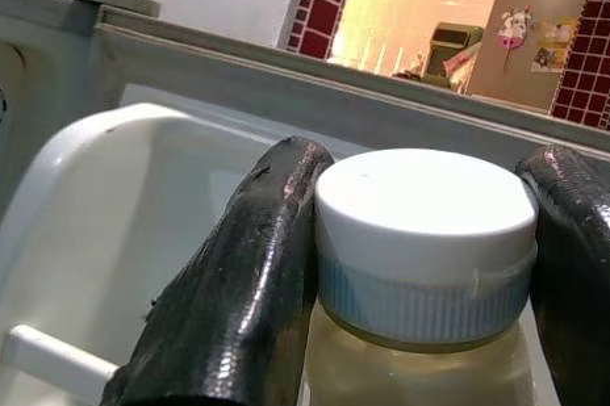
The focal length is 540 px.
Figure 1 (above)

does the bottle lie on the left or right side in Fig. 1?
right
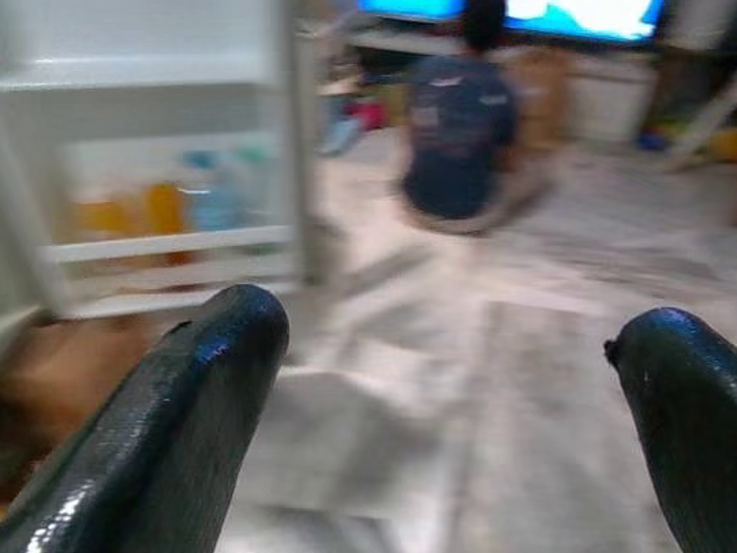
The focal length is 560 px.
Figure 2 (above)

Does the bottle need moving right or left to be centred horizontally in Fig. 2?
right
